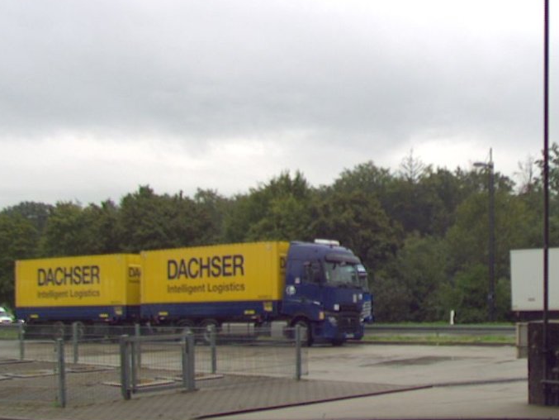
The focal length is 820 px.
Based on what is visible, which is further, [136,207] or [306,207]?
[136,207]

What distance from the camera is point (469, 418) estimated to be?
30.4 ft

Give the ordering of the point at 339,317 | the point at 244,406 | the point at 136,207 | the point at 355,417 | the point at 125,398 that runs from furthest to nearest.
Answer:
1. the point at 136,207
2. the point at 339,317
3. the point at 125,398
4. the point at 244,406
5. the point at 355,417

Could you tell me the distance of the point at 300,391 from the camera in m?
12.6

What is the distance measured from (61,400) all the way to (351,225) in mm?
41467

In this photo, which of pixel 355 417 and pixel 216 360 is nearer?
pixel 355 417

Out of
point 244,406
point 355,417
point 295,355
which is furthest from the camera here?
point 295,355

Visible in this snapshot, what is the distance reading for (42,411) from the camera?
441 inches

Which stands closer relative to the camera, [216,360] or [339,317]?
[216,360]

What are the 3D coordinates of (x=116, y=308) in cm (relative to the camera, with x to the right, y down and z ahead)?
(-722, 430, 3725)

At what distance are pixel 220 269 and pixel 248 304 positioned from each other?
2129 mm

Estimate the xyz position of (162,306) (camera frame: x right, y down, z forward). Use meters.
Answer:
(-4.95, 4.00, 35.64)

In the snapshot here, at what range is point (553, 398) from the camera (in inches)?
397

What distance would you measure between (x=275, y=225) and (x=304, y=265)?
22430 mm

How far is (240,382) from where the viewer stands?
46.6 ft

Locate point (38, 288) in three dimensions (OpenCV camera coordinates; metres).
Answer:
(-11.50, 3.71, 40.81)

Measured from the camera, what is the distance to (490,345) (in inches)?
1133

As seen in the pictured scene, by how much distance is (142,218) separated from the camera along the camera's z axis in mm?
61762

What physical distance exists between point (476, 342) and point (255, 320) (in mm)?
8659

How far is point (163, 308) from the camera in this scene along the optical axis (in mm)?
35716

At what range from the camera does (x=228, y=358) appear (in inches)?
628

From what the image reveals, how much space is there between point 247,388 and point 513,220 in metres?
37.6

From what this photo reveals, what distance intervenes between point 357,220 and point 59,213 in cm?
2548
